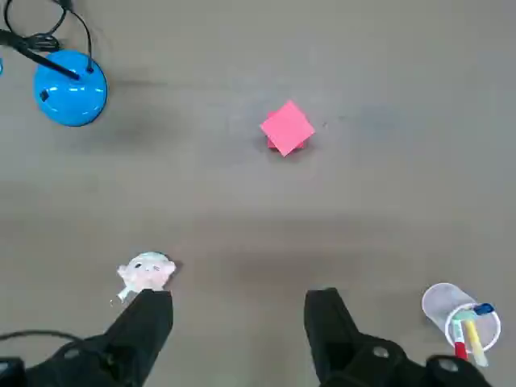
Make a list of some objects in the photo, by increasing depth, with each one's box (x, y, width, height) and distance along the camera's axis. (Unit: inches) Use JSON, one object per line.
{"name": "pink sticky note pad", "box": [261, 101, 53, 55], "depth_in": 18.5}
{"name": "white plastic cup", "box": [422, 283, 79, 69], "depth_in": 22.6}
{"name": "blue desk lamp", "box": [0, 0, 108, 127], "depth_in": 22.6}
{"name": "white cartoon figure", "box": [117, 252, 60, 50], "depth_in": 23.1}

